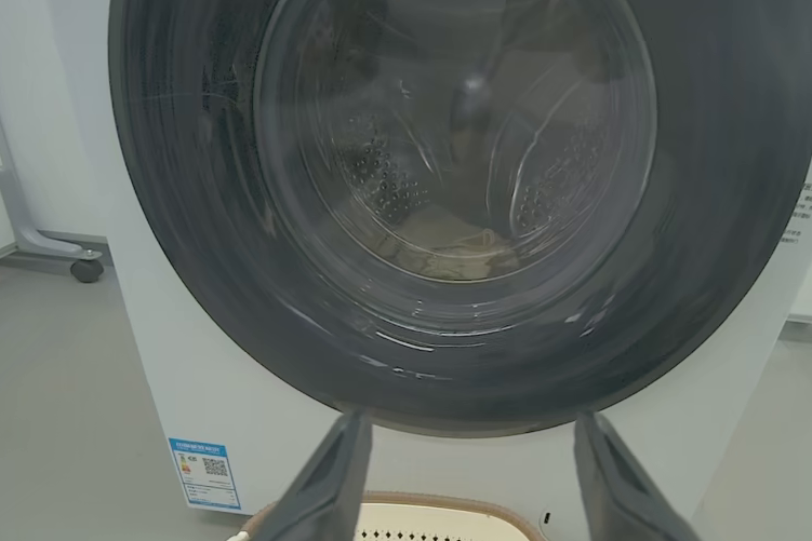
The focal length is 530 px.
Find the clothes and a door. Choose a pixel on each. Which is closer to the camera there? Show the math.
Clothes: at (450, 256), depth ≈ 47.0 cm
Door: at (720, 188), depth ≈ 35.7 cm
Depths: 35.7 < 47.0
Answer: door
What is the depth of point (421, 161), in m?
0.43
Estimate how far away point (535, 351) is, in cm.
44.1
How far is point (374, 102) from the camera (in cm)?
40.9
